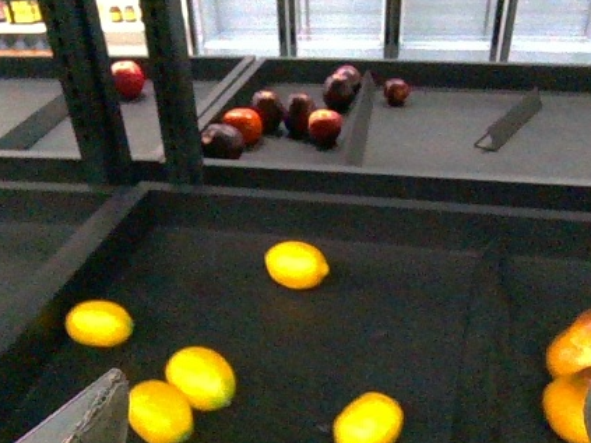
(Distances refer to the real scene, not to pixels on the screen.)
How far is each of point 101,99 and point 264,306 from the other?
1.423 feet

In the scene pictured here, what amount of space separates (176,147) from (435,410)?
59.2cm

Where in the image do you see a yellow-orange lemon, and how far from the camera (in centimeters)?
[295, 264], 78.9 centimeters

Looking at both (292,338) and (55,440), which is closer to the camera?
(55,440)

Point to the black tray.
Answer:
(422, 306)

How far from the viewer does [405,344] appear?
2.264ft

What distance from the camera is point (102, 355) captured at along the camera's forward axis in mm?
696

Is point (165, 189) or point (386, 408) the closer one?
point (386, 408)

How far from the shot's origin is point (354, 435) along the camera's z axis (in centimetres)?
53.0

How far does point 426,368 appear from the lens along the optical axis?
0.649 meters

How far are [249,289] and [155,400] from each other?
10.42 inches

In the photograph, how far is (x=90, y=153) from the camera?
94.5 cm

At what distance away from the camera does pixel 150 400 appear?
1.863 feet

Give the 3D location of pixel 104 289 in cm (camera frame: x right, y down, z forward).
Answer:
(-27.7, 10.0, 80.8)

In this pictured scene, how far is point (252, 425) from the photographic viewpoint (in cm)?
58.6

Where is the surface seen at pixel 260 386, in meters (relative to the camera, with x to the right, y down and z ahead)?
(-0.041, 0.193, 0.640)

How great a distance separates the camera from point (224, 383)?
1.977 feet

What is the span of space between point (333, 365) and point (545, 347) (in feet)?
0.855

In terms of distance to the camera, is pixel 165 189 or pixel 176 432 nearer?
pixel 176 432
